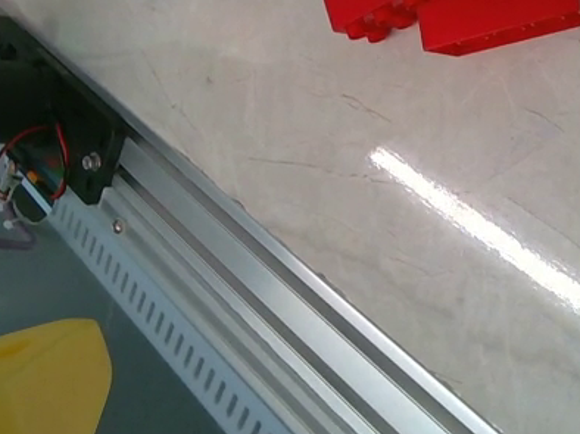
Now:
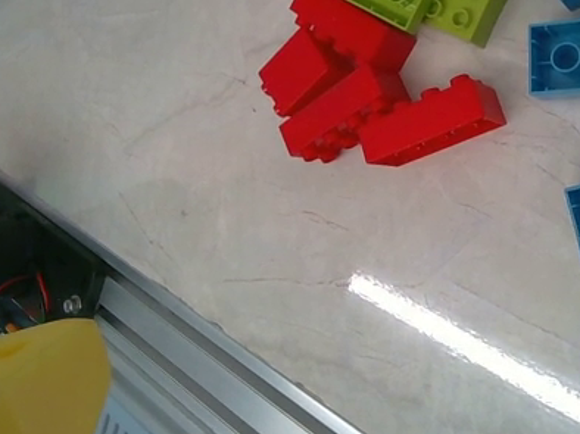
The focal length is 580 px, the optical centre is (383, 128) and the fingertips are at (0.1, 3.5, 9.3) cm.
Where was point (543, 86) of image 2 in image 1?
out of view
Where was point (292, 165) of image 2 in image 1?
[333, 41]
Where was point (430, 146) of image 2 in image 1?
[501, 37]
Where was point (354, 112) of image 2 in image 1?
out of view
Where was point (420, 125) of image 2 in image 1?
[493, 11]
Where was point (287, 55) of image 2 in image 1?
out of view
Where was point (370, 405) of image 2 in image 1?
[394, 307]
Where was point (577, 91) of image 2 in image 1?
out of view
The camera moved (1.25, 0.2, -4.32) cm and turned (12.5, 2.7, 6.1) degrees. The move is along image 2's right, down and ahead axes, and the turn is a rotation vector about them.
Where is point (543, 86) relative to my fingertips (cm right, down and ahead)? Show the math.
In image 1: out of view, so can't triangulate
Depth by eye ≈ 25.6 cm
Right of the camera = (x − centre x) × depth ÷ focal length = (543 − 383) × 25.6 ÷ 580 = 7.1 cm
Down from the camera = (y − centre y) × depth ÷ focal length = (86 − 128) × 25.6 ÷ 580 = -1.9 cm
Offset = (right, down, depth) − fingertips = (7.1, -1.9, 25.6) − (0.1, 3.5, 9.3) = (7.0, -5.4, 16.3) cm
Would closing now pinch that exact spot? no
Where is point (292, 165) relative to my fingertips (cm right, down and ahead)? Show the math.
In image 1: (333, 41)
Lens distortion: small, but the point shifts too little to triangulate reliably
Depth by eye ≈ 34.4 cm
Right of the camera = (x − centre x) × depth ÷ focal length = (292 − 383) × 34.4 ÷ 580 = -5.4 cm
Down from the camera = (y − centre y) × depth ÷ focal length = (165 − 128) × 34.4 ÷ 580 = 2.2 cm
Offset = (right, down, depth) − fingertips = (-5.4, 2.2, 34.4) − (0.1, 3.5, 9.3) = (-5.5, -1.3, 25.1) cm
Would closing now pinch that exact spot? no
